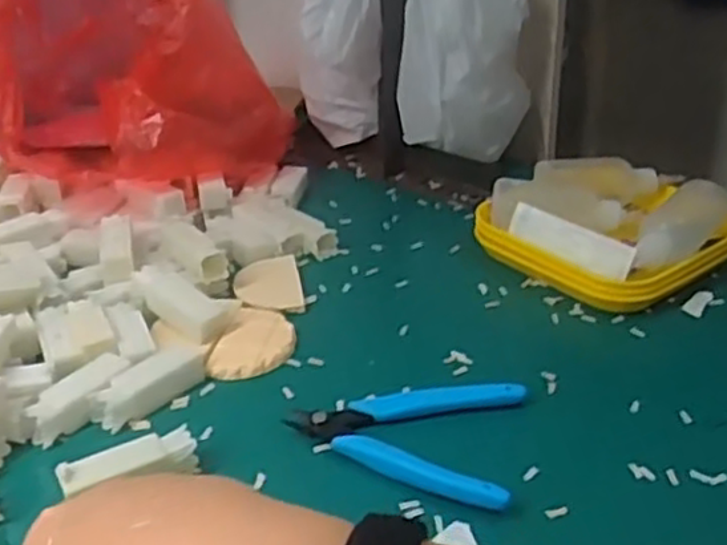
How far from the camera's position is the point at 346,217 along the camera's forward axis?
0.67 meters

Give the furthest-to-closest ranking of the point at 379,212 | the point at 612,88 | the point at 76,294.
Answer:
the point at 612,88 > the point at 379,212 > the point at 76,294

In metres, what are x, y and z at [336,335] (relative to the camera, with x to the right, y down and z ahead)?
(-0.016, 0.038, 0.526)

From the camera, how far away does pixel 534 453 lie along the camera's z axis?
42.4 cm

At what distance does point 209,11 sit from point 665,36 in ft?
1.88

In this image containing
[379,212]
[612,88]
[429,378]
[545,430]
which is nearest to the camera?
[545,430]

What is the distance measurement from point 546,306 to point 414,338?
91 mm

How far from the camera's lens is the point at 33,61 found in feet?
2.39

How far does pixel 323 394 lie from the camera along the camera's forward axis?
1.559 feet

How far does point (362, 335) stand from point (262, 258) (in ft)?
0.36

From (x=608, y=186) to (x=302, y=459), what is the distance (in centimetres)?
31.9

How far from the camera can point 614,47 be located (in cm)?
103.3

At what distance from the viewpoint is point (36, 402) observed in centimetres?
45.6

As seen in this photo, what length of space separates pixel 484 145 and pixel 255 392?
33.0cm

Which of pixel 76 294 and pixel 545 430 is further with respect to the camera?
pixel 76 294

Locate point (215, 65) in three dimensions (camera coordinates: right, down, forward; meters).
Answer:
(-0.112, -0.157, 0.656)

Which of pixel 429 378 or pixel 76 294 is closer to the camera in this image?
pixel 429 378

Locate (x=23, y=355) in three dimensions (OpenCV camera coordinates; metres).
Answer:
(-0.191, 0.046, 0.496)

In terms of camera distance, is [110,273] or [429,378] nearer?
[429,378]

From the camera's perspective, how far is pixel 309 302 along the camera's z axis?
0.56m

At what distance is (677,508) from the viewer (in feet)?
1.29

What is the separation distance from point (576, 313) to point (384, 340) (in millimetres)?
122

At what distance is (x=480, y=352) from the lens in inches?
19.82
